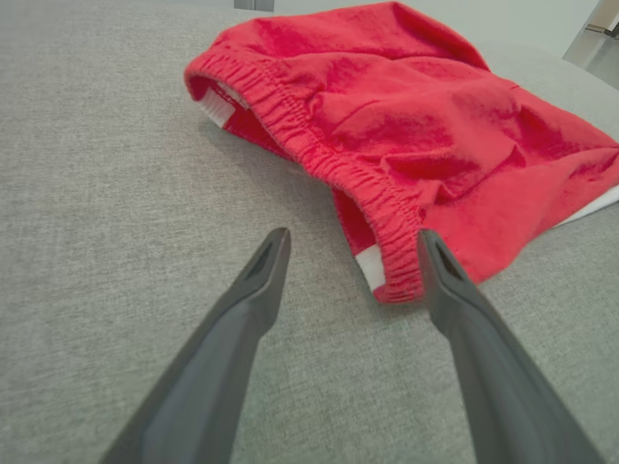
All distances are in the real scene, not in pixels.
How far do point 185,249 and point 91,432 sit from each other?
6.7 centimetres

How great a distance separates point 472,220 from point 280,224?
9.9cm

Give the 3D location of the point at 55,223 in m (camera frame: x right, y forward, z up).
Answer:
(-0.103, 0.135, 0.004)

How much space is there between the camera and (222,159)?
0.17 m

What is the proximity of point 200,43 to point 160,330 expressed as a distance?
0.728ft

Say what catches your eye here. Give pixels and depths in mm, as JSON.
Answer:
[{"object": "elastic waistband", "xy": [345, 170], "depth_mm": 135}]

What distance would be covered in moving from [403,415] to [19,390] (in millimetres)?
129

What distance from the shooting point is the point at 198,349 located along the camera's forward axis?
7.0cm

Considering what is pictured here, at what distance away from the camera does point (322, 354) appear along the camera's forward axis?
0.404 feet

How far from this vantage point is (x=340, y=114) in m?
0.15

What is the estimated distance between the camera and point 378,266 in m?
0.14

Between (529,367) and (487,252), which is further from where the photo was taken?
(487,252)

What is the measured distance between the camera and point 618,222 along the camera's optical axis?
0.656 ft

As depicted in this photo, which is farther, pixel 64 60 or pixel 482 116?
pixel 64 60

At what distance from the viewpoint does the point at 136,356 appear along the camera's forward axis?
114mm

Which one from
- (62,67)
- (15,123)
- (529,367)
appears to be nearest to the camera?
(529,367)

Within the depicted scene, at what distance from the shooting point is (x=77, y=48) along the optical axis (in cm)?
21.4

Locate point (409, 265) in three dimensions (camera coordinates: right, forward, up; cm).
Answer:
(4.0, 12.3, -1.4)
